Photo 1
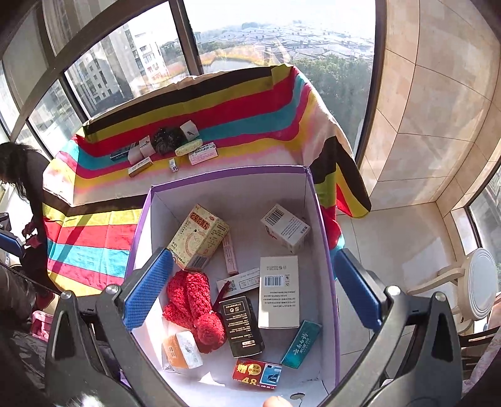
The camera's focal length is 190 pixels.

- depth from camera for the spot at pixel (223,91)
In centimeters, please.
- 43.4 centimeters.
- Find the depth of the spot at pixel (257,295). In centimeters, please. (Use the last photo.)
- 27.4 centimeters.
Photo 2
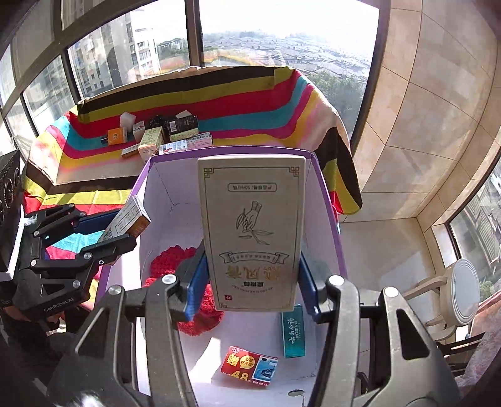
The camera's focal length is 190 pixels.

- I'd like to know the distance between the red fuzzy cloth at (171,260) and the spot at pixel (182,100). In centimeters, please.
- 49.1 centimeters.
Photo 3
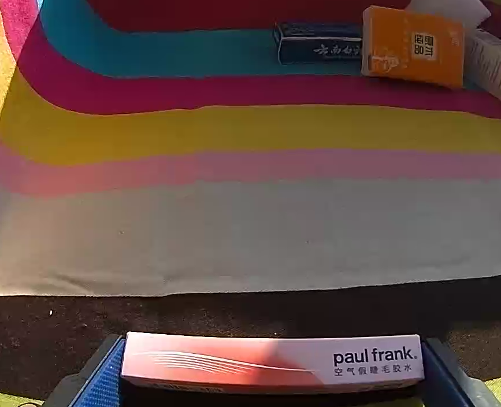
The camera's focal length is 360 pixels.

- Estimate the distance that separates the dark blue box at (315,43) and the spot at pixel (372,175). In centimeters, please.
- 11.9 centimeters.
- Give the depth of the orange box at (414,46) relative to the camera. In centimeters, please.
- 20.4 centimeters.
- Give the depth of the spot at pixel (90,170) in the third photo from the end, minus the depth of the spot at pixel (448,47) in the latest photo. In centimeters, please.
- 33.4 centimeters.
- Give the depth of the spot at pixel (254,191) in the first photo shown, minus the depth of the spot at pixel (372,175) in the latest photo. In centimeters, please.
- 13.8 centimeters.
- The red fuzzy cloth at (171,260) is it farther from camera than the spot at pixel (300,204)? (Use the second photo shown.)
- Yes.
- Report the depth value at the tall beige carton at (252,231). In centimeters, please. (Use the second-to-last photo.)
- 9.4 centimeters.
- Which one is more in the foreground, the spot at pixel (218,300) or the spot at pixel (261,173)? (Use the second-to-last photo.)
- The spot at pixel (261,173).
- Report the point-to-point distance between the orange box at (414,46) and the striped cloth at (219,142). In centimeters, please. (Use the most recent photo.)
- 14.6 centimeters.
